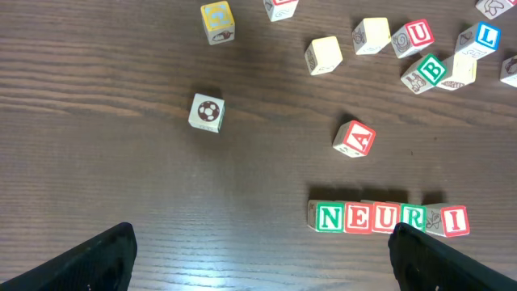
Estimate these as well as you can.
Which way must you shift to be aligned with the block @ column 216, row 12: left or right?
Answer:
Should be left.
How far must the end effector move forward until its tips are level with the block @ column 216, row 12? [cm]
Answer:
Close to 24.0 centimetres.
Determine whether the red-faced cube @ column 354, row 138 is within 10 centimetres of the end-effector fingertips.
Answer:
no
